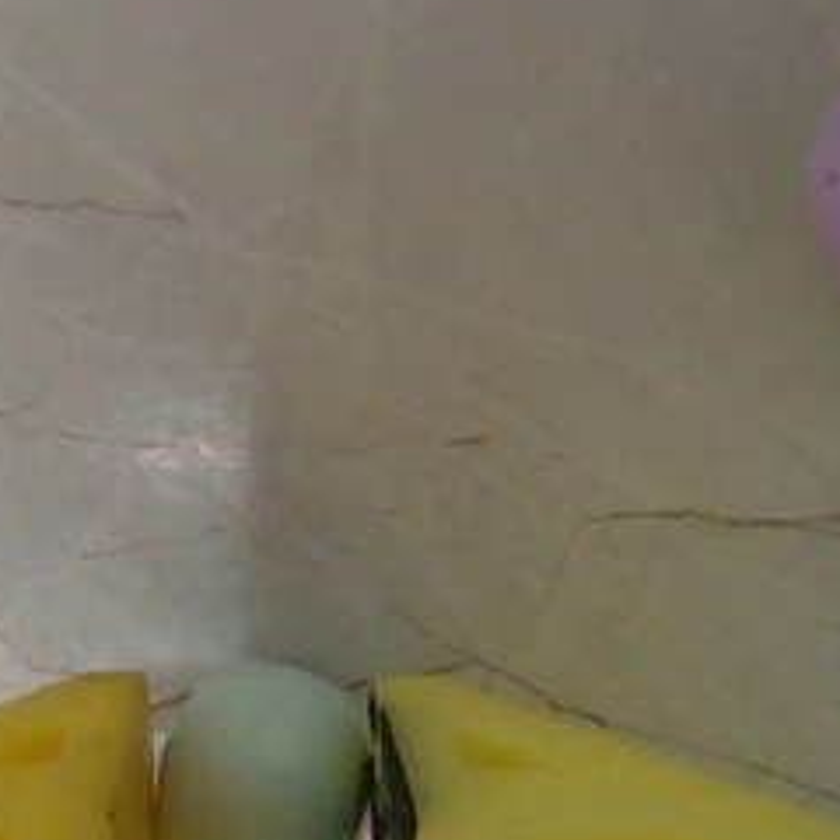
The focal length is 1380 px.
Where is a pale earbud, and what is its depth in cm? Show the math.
Pixel: (264, 778)
Edges: (159, 812), (365, 812)
Size in the image = 365 - 159 = 206 px
Actual size ≈ 1.3 cm
Depth = focal length * actual size / size in the image = 1380 * 1.3 / 206 = 8.7 cm
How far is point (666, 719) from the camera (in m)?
0.089
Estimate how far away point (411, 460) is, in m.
0.089
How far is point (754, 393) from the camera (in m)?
0.078
